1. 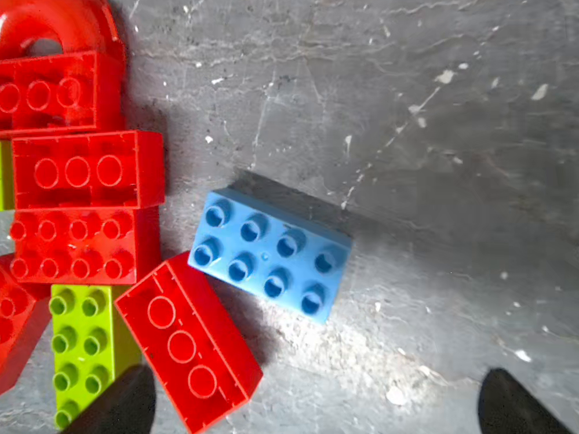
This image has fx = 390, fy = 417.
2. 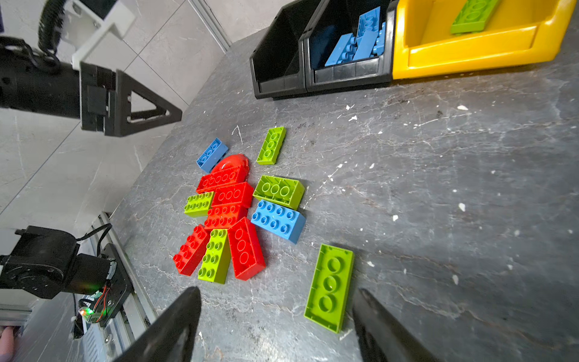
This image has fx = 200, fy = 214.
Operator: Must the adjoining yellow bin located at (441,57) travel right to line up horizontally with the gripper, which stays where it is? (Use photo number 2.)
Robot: no
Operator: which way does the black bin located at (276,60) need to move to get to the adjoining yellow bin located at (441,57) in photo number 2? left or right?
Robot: right
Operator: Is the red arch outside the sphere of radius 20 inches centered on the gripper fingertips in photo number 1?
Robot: no
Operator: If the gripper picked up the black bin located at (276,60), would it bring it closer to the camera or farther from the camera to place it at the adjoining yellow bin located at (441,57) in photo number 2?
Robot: closer
